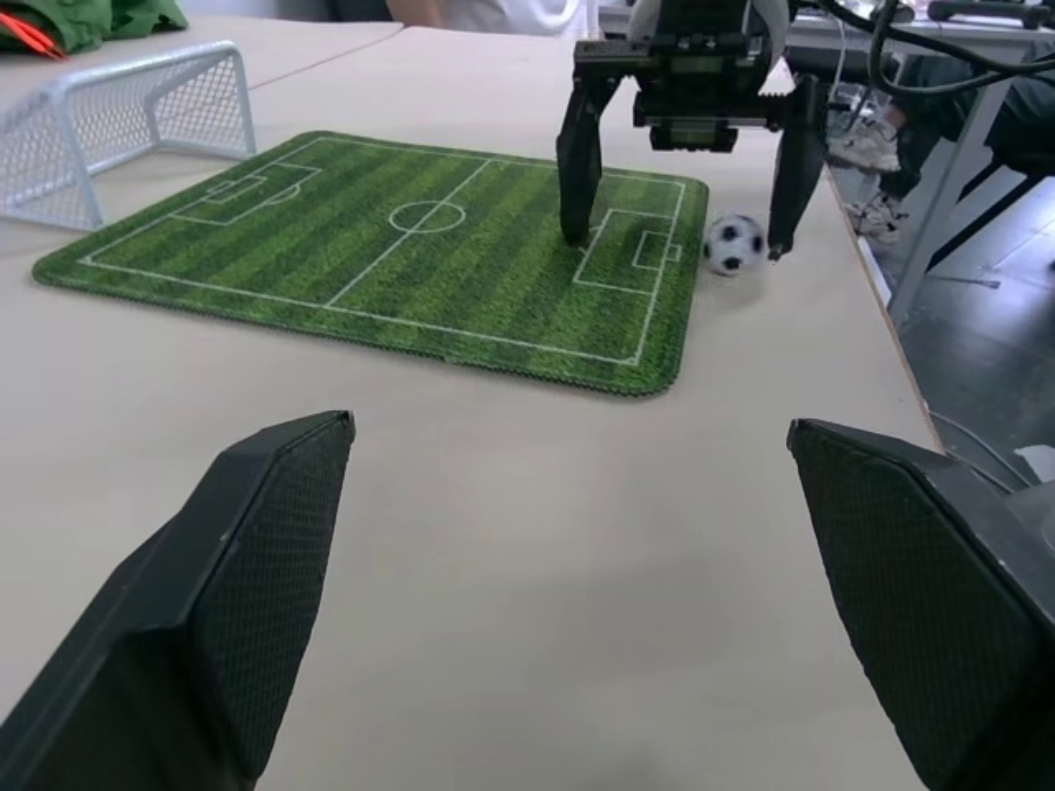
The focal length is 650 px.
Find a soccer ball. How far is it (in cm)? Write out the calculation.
Position in the image: (734, 246)
Opposite edges: (704, 245), (764, 245)
Size in pixels = 764 − 704 = 60 px
True size ≈ 2.2 cm
Distance = focal length × true size ÷ size in pixels = 650 × 2.2 ÷ 60 = 23.8 cm
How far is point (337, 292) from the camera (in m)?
0.23
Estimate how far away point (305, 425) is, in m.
0.09
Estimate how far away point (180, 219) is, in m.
0.27
